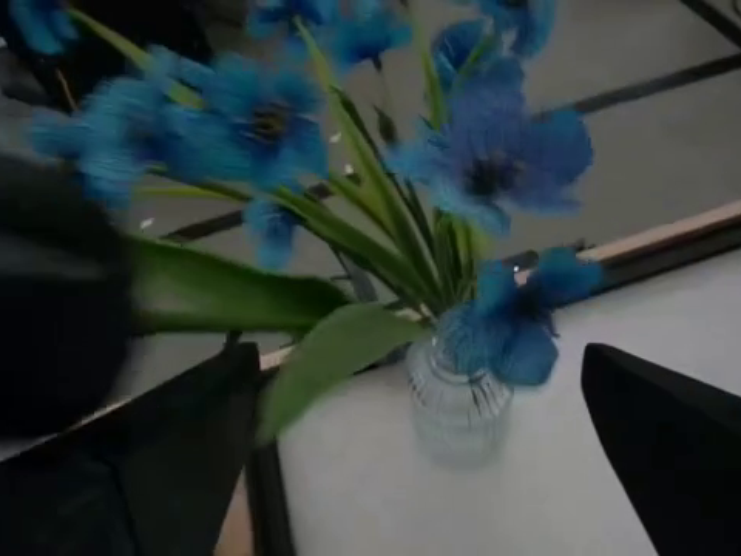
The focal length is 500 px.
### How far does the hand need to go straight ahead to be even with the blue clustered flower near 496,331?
Something like 0.7 centimeters.

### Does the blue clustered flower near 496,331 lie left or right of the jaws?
The answer is right.

